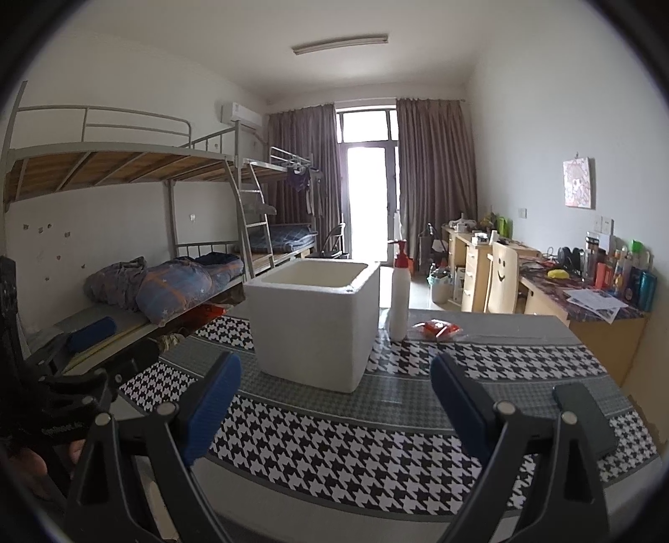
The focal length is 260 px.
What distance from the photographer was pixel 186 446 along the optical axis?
59 millimetres

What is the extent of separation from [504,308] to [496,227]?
5.773ft

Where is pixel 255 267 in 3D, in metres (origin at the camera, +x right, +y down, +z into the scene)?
(-0.748, -0.166, 2.328)

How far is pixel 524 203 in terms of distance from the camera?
1.71 m

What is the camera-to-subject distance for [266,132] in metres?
3.74

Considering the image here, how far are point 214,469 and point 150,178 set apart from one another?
2.66 metres

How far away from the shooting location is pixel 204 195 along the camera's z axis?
273.0cm

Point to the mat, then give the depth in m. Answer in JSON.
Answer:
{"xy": [418, 439], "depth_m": 0.258}

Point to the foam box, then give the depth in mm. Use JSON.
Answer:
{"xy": [312, 322], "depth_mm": 330}

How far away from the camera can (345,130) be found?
11.829ft

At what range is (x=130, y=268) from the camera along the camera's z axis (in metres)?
1.59

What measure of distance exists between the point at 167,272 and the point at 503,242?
2475 millimetres

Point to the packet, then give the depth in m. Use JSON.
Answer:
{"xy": [437, 328], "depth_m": 0.485}

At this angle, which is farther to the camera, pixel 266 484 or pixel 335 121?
pixel 335 121

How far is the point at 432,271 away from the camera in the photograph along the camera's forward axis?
108.61 inches

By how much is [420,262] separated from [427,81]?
2873 mm

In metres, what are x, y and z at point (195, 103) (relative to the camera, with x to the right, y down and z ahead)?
(-1.732, -2.253, 2.229)

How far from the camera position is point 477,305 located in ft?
5.80

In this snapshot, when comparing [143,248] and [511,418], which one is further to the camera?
[143,248]

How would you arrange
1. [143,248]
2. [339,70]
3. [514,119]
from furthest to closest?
[339,70] → [143,248] → [514,119]
